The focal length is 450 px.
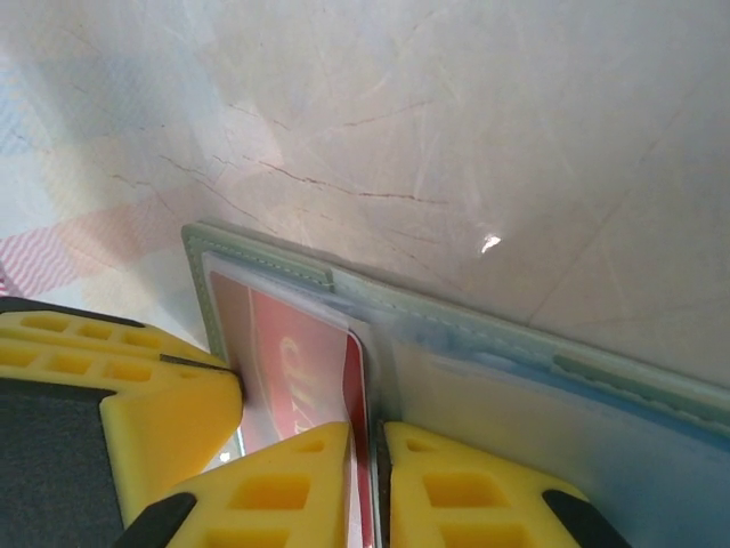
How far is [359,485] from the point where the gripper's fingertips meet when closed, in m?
0.013

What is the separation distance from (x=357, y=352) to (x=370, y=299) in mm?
11

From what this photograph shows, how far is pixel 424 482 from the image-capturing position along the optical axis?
0.066 meters

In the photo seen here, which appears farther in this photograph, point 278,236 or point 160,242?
point 160,242

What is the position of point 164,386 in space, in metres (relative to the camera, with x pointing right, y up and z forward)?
(-0.045, -0.025, 0.103)

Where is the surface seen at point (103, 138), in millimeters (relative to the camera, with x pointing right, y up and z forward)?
(-83, 44, 143)

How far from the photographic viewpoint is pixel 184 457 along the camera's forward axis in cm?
10.7

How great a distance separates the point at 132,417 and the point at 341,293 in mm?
51

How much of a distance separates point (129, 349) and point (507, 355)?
9.6cm

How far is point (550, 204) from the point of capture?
56 millimetres

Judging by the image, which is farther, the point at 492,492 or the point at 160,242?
the point at 160,242

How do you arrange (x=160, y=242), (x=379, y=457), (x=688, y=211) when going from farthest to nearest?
(x=160, y=242)
(x=379, y=457)
(x=688, y=211)

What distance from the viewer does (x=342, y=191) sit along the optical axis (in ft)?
0.262

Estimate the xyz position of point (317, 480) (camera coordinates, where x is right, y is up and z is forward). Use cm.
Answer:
(-0.6, -3.0, 6.6)

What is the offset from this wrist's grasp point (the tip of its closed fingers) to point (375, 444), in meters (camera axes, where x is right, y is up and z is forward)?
(0.002, 0.001, -0.002)

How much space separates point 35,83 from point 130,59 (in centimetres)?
8.5

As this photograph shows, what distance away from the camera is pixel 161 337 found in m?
0.130

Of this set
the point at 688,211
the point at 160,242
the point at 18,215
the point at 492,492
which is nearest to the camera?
the point at 688,211

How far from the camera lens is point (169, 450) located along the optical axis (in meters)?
0.102

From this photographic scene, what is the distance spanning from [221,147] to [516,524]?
0.090 meters

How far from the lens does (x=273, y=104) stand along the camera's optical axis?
3.27 inches

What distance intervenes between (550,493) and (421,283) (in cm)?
3.6

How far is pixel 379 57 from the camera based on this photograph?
6.4 centimetres

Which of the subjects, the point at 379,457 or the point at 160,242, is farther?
the point at 160,242

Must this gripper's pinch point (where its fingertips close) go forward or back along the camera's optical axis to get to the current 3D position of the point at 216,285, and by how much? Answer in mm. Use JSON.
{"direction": "forward", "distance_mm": 28}

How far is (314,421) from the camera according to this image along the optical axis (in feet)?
0.352

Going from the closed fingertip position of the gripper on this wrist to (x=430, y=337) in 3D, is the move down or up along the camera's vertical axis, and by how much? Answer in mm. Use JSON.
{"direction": "up", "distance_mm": 25}
